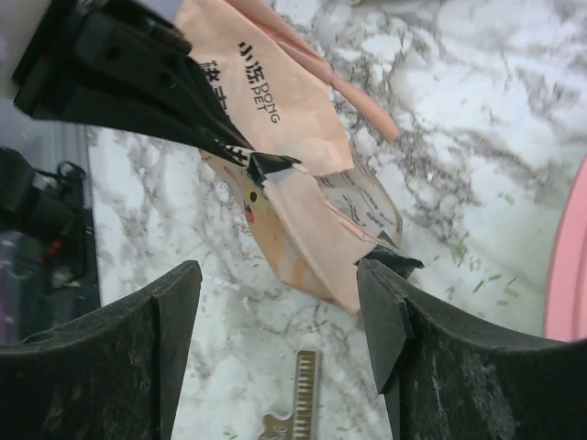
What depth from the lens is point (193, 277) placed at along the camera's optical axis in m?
0.136

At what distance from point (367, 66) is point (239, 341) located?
353 millimetres

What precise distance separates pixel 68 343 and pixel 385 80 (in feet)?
1.418

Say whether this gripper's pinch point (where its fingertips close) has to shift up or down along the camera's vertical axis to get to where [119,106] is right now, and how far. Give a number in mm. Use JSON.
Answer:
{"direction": "up", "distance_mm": 79}

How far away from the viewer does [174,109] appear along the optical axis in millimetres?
210

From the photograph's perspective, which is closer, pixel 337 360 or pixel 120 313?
pixel 120 313

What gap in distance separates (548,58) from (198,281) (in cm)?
41.4

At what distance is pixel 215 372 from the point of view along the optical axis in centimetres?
34.6

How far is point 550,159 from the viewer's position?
0.320 metres

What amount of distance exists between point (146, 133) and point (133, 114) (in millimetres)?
15

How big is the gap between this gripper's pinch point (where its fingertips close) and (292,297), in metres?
0.210

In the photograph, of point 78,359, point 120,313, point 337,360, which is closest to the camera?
point 78,359

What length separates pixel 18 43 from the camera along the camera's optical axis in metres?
0.157

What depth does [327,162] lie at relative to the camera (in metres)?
0.253

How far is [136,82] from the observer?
0.604 ft

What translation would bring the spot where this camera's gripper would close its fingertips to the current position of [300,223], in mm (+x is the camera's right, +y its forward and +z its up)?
(10, 48, 17)

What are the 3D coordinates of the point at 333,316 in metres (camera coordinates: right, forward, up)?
(0.035, 0.329, -0.087)

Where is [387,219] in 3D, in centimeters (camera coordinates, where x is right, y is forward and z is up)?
(6.7, 26.1, 0.2)

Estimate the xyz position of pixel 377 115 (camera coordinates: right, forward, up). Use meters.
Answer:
(0.053, 0.234, 0.069)

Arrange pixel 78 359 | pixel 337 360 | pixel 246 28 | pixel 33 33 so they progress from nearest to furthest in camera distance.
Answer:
pixel 78 359 → pixel 33 33 → pixel 246 28 → pixel 337 360

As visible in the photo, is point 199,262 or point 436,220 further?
point 199,262

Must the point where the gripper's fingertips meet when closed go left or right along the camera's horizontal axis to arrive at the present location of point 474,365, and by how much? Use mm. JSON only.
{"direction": "right", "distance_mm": 35}

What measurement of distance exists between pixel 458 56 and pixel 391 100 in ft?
0.291

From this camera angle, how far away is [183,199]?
45.9cm

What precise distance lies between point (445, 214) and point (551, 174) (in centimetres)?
9.5

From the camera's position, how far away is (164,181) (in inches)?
19.13

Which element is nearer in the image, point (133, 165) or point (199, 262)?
point (199, 262)
